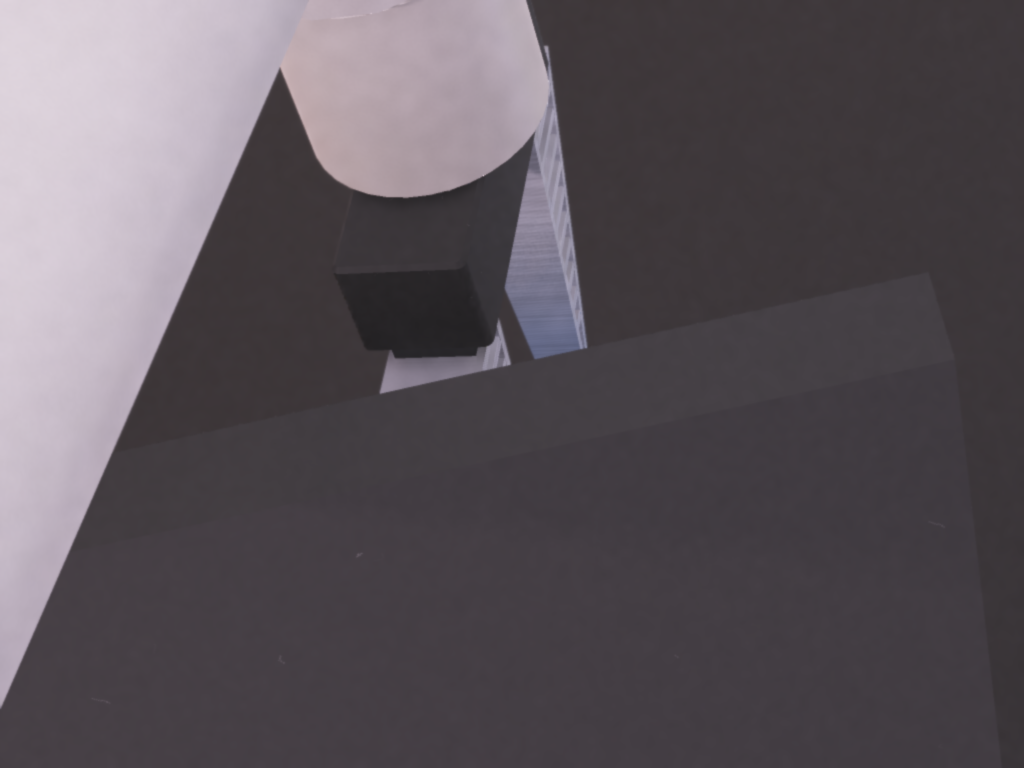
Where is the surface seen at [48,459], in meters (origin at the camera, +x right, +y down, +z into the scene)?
(-0.063, 0.010, 0.318)

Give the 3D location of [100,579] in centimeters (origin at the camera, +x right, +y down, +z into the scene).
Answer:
(-7.1, 3.4, 40.5)

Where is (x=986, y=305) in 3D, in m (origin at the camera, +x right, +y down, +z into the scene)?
(0.447, -0.074, 2.220)

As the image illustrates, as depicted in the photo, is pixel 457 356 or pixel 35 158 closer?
pixel 35 158

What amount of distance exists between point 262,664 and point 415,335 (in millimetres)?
176

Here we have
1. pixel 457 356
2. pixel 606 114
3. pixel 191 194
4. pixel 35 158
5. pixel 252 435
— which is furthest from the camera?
pixel 606 114

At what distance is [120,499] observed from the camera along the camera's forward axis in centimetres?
40.4

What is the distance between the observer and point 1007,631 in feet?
6.520

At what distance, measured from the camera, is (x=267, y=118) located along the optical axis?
261.4 cm

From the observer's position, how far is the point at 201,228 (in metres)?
0.375

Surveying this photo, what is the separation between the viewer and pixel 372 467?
39.6cm

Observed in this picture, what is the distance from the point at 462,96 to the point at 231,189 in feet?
6.615

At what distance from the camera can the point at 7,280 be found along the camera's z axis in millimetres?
321

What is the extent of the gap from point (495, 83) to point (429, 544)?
0.189m

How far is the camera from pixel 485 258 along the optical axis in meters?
0.586

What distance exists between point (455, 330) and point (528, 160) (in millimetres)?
65

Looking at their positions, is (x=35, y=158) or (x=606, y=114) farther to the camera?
(x=606, y=114)

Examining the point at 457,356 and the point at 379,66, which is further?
the point at 457,356

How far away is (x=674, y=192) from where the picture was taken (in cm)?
240.4

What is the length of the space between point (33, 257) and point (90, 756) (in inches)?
5.84

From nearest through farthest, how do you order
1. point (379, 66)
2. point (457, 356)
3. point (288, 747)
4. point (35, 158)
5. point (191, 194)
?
point (35, 158), point (191, 194), point (288, 747), point (379, 66), point (457, 356)

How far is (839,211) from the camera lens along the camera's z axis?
2338mm
